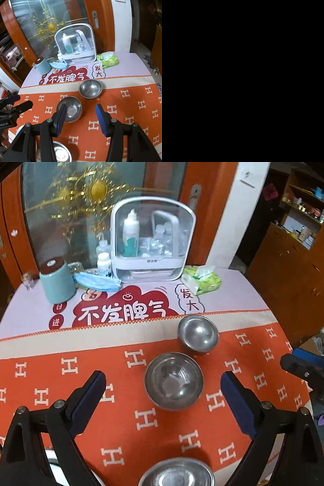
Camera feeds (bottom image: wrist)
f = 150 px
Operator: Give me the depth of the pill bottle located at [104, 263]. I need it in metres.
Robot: 0.466 metres
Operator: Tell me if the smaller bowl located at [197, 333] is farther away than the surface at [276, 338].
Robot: No
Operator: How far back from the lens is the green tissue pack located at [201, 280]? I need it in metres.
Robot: 0.512 metres
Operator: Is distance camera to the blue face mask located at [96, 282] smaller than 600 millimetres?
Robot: Yes
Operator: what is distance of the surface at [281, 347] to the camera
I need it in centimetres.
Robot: 46.2 centimetres
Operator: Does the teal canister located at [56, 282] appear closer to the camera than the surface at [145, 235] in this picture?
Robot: Yes
